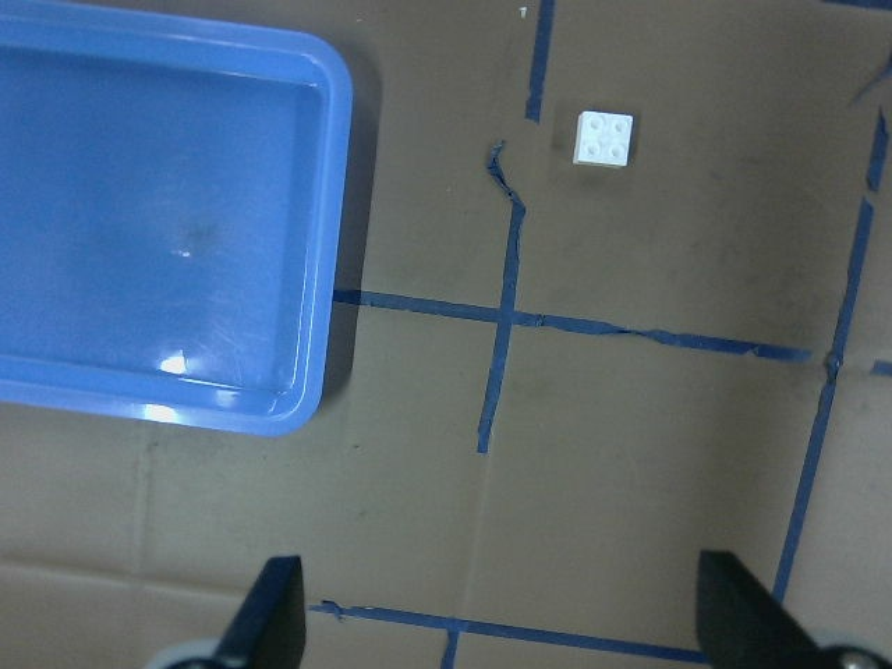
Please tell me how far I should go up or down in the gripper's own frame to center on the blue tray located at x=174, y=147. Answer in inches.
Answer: Up 6.0in
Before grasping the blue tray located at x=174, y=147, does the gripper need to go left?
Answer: Yes
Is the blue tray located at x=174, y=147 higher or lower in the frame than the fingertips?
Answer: Higher
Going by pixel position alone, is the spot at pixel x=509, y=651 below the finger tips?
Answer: Yes
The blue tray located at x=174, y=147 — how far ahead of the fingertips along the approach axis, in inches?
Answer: 11.8in
